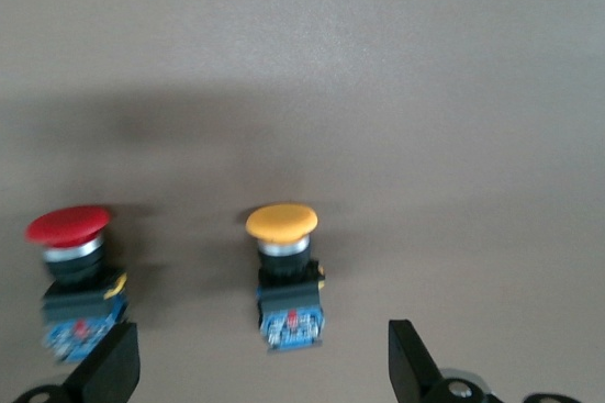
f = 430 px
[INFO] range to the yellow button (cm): 23.6
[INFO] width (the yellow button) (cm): 3.9
